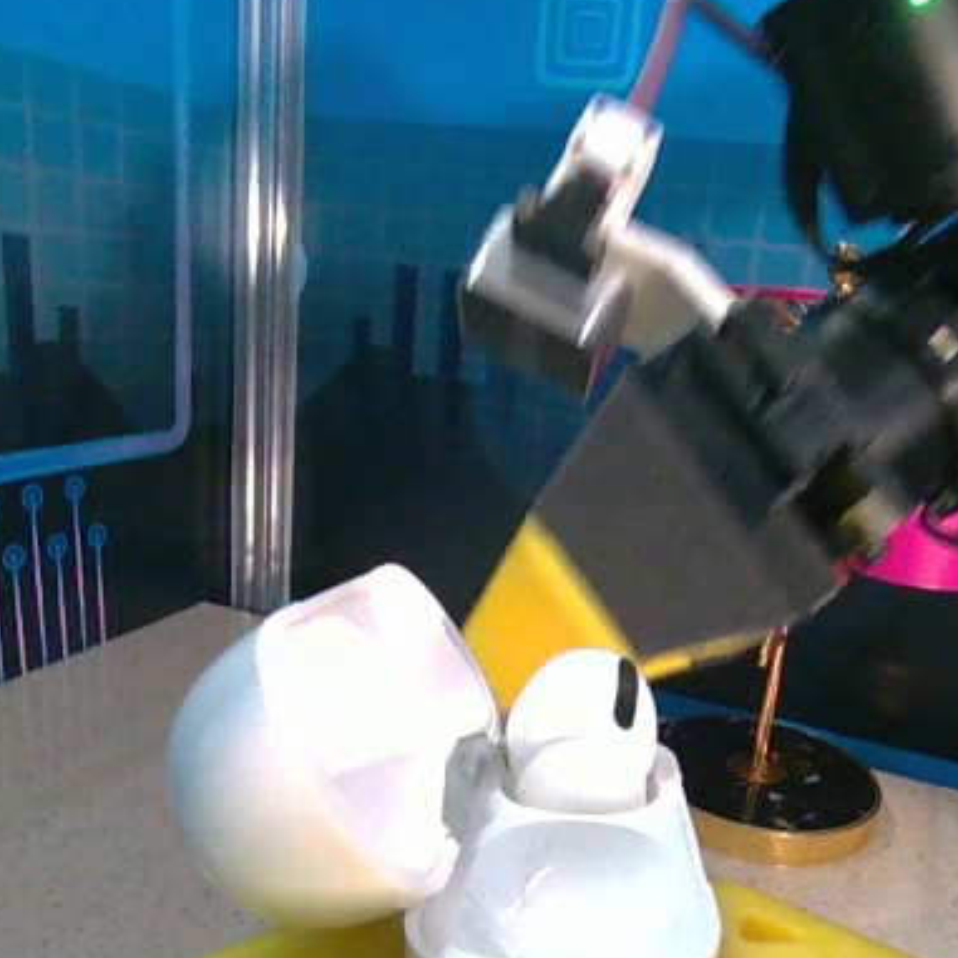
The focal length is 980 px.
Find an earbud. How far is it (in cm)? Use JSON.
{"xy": [582, 722], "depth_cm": 8.0}
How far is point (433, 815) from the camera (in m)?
0.071
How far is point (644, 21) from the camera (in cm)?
67.3
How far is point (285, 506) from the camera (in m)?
0.873
